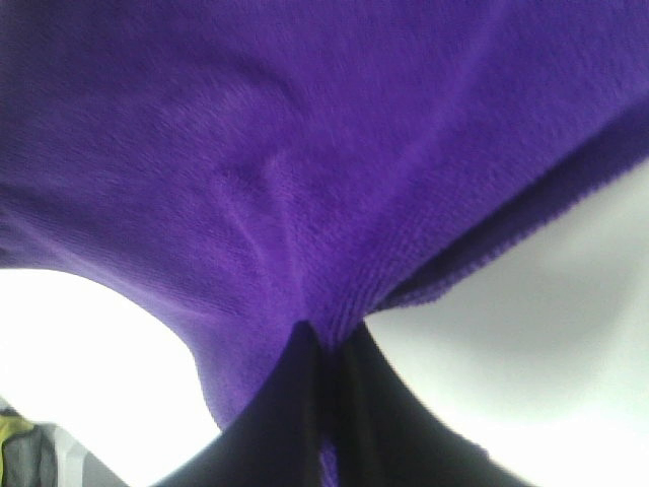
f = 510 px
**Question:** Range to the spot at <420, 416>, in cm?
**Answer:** That's 7.8 centimeters.

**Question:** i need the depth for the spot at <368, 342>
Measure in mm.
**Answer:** About 103 millimeters.

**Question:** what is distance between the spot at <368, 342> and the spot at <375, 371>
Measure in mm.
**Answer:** My estimate is 12 millimeters.

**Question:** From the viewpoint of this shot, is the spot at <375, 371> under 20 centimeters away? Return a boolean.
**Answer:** true

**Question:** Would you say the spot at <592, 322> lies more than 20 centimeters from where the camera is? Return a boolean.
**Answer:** false

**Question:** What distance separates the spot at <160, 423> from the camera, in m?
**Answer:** It's 0.285 meters away.

